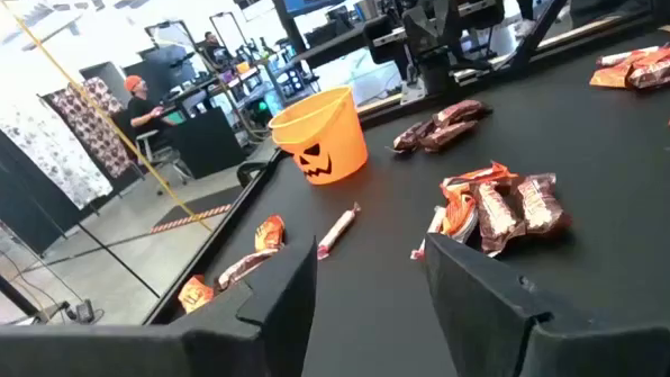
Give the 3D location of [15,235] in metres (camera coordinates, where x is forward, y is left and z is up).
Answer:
(4.223, 3.679, -0.545)

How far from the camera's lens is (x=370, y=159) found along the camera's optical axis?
0.60 m

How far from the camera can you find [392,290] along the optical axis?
1.058 ft

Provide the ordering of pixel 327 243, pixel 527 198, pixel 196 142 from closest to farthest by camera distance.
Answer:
pixel 527 198 → pixel 327 243 → pixel 196 142

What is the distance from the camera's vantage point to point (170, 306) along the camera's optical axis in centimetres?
44.4

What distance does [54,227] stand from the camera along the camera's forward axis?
4.74 m

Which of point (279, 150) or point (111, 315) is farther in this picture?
point (111, 315)

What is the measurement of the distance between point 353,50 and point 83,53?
17.772 feet

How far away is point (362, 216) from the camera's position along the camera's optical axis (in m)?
0.45

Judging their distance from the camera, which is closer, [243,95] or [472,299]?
[472,299]

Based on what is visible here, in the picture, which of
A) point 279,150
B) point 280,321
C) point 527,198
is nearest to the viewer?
point 280,321

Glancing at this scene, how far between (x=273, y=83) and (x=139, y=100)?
181.8 cm

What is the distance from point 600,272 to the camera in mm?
249

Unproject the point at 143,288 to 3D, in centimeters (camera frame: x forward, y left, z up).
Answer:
(264.6, 138.6, -72.5)

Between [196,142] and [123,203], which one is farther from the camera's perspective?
[123,203]

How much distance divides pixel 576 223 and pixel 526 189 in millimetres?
50

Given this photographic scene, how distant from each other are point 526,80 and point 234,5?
17.473ft

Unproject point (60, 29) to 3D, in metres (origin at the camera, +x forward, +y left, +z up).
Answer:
(4.956, 3.717, 2.144)

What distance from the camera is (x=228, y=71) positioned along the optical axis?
493.2 centimetres

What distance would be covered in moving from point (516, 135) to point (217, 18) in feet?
17.65

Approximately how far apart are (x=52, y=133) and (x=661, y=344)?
6.44 metres

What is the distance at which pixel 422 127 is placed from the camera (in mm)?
570

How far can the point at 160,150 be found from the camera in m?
4.82
